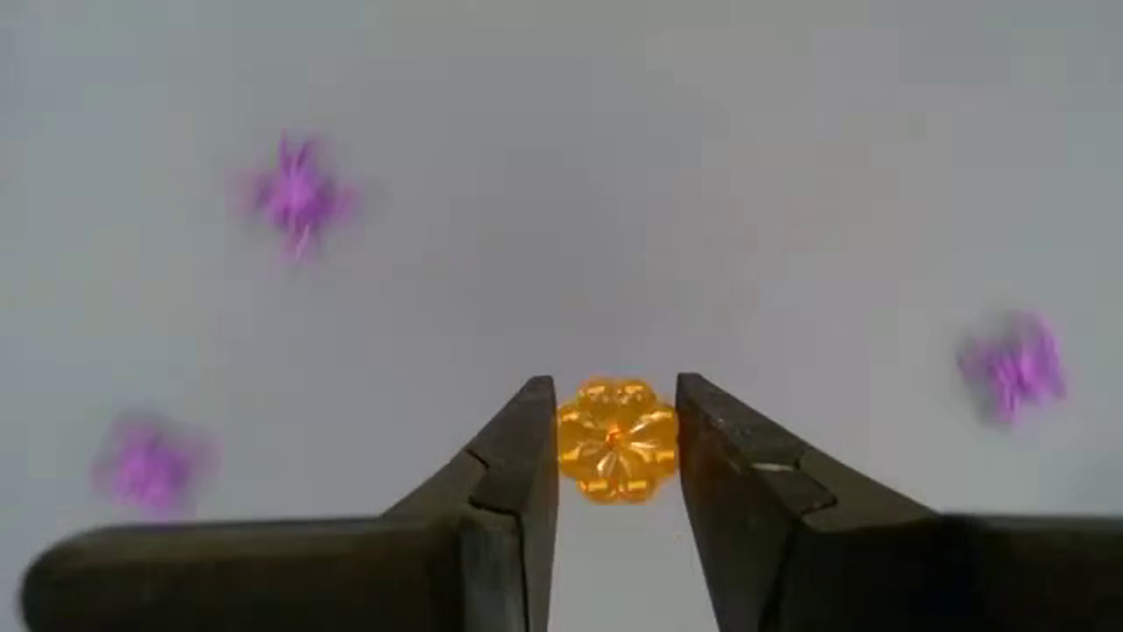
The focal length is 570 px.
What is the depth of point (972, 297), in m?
0.157
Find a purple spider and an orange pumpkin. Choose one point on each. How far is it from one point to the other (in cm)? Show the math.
Purple spider: pixel (1011, 366), depth ~ 15.9 cm
Orange pumpkin: pixel (618, 427), depth ~ 9.9 cm
Gap in the image plane ~ 11.8 cm
Depth gap = 15.9 - 9.9 = 6.0 cm
Distance = sqrt(gap in the image plane**2 + depth gap**2) = sqrt(11.8**2 + 6.0**2) = 13.2 cm
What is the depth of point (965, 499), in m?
0.167
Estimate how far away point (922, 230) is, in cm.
15.4
